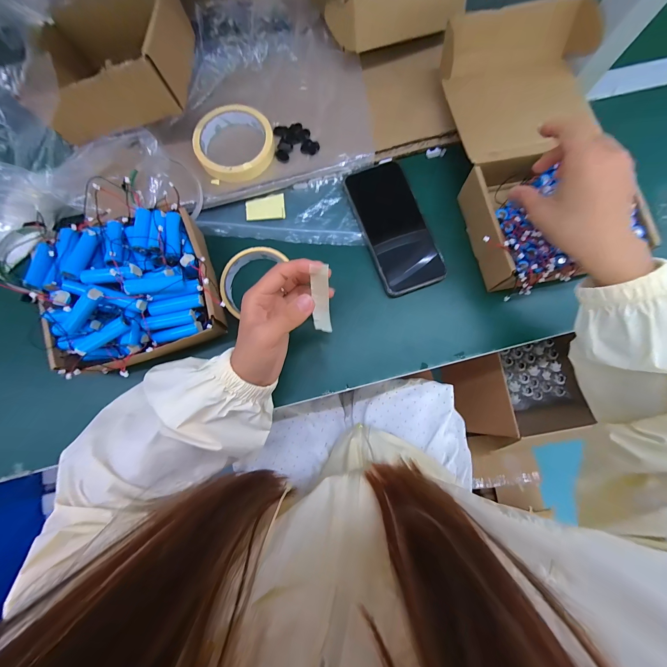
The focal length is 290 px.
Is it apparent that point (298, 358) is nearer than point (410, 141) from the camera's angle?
Yes

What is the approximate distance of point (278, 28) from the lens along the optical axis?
0.384m

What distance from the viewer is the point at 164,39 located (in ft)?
0.963

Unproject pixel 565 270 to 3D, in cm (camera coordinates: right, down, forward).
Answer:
(24.7, -6.6, 30.5)

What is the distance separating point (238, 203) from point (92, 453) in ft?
1.026

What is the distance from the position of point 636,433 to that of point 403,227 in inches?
12.08

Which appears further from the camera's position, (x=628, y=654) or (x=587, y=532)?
(x=587, y=532)

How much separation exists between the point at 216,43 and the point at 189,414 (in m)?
0.465

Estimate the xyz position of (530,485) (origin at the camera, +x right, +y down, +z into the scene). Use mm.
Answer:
(527, 405, 768)

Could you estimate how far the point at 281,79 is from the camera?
37.3 centimetres

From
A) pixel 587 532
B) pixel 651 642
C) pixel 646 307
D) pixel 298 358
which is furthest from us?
pixel 298 358

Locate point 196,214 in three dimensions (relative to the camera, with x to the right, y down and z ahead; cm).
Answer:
(-16.7, -14.5, 35.0)

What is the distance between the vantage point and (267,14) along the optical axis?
15.17 inches

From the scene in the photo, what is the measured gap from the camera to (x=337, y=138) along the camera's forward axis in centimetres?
36.5

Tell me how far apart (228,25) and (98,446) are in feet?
1.732

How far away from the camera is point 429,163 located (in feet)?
1.249

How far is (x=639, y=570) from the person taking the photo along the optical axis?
170 mm

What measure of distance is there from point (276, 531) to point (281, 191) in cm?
37.8

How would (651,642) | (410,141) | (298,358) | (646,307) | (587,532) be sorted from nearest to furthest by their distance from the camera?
(651,642), (587,532), (646,307), (298,358), (410,141)

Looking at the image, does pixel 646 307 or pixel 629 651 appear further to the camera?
pixel 646 307

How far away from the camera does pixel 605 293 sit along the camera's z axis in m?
0.246

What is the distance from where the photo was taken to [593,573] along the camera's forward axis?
17.9cm

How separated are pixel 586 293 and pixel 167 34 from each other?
0.489 meters
